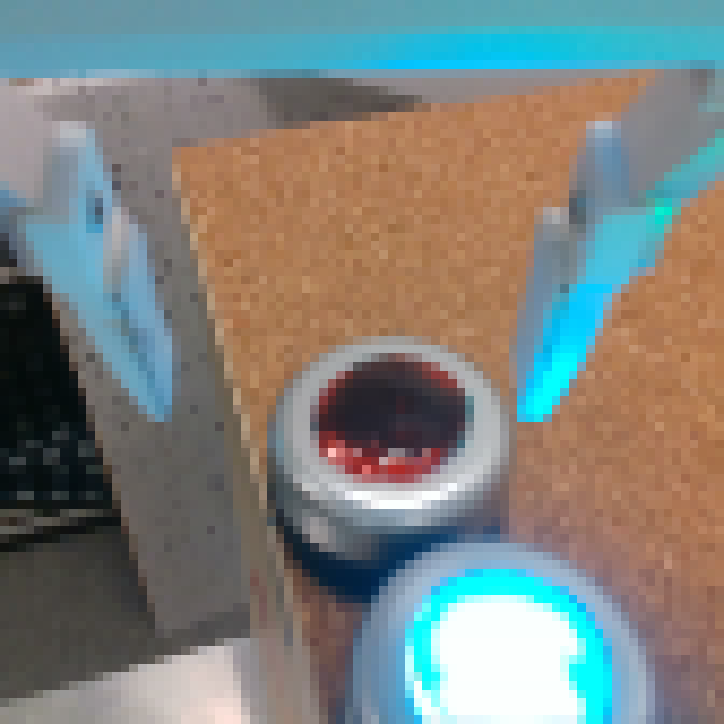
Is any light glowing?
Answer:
Yes, a light is glowing bright blue and white.
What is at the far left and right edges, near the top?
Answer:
Those are the two fingers of a gripper.
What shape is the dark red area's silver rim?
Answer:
The silver rim is round, like a ring.
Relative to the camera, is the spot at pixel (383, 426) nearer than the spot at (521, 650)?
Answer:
no
